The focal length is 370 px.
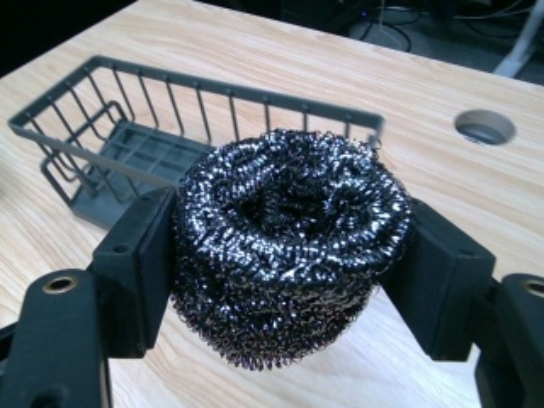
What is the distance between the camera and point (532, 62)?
1.470 meters

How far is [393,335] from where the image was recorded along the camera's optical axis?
236 mm

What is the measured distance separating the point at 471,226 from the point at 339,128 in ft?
0.478

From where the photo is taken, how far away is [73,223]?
31.3 centimetres

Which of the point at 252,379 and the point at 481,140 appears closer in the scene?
the point at 252,379

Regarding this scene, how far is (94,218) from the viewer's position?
0.297 metres

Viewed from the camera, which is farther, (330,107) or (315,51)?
(315,51)

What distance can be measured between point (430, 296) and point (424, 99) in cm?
34.6

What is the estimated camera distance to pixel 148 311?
7.1cm

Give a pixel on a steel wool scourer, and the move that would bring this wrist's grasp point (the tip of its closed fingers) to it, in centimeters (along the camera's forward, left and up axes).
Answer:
(286, 255), offset (-4.3, -0.2, -0.3)

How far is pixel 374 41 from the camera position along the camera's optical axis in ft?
5.307

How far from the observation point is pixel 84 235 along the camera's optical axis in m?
0.304

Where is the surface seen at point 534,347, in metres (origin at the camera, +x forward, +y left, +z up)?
(0.055, -0.037, -0.020)

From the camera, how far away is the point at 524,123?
346 millimetres

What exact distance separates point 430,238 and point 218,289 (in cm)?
4.5

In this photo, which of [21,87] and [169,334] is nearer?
[169,334]

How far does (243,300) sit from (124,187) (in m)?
0.259

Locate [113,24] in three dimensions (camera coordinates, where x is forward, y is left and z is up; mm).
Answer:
(548, 244, 275)
